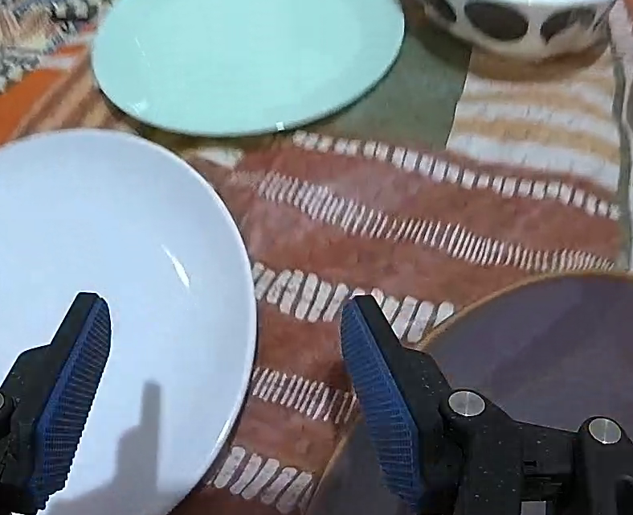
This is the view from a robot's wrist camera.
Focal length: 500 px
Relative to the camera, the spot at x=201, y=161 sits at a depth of 22.1 cm.
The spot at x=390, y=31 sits 25.0 cm from the camera.
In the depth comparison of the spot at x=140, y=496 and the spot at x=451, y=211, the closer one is the spot at x=140, y=496.
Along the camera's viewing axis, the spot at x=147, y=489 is 14.3 cm out.
